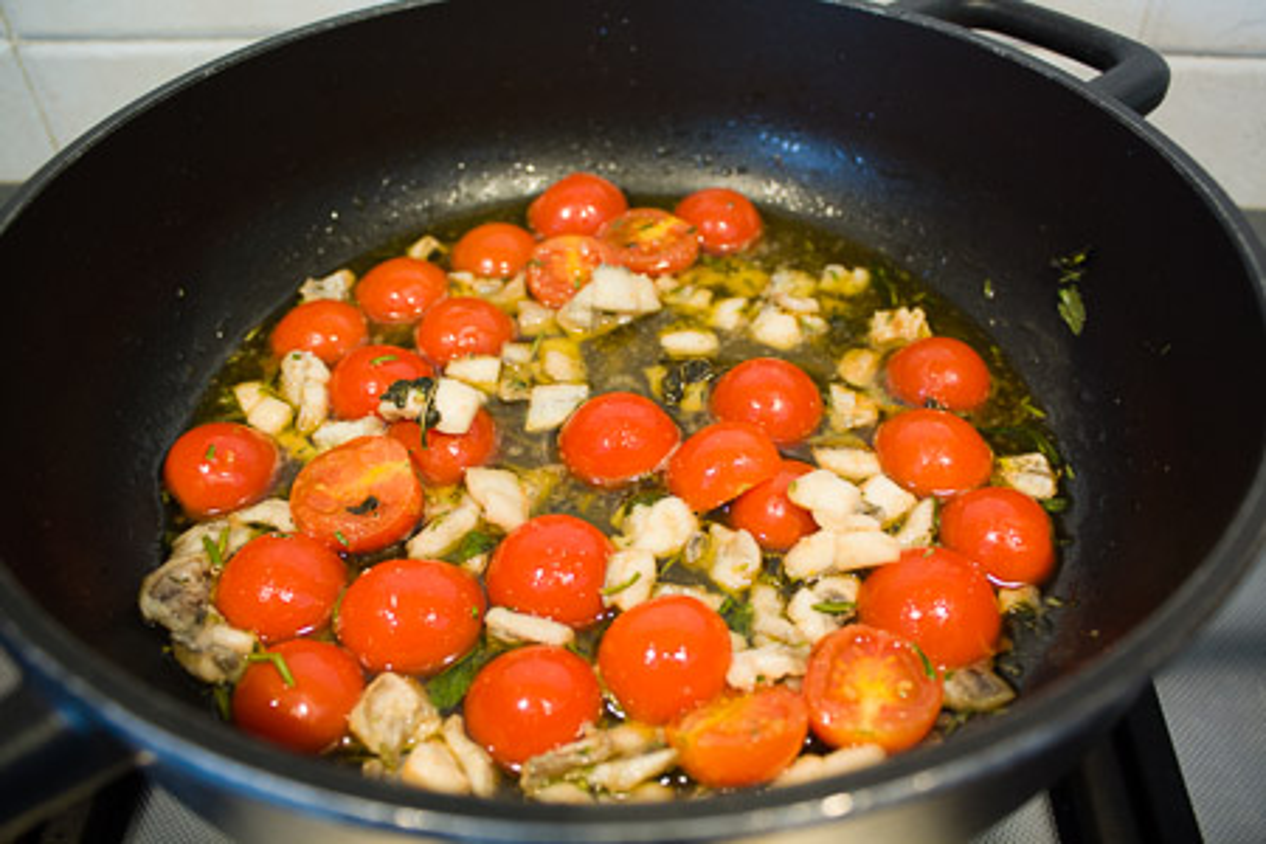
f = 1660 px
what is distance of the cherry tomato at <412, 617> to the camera approximately 32.9 centimeters
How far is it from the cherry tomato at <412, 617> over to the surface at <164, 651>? approximately 5.2 centimeters
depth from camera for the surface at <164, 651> approximately 33.5 centimeters
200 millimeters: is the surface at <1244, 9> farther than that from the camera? yep
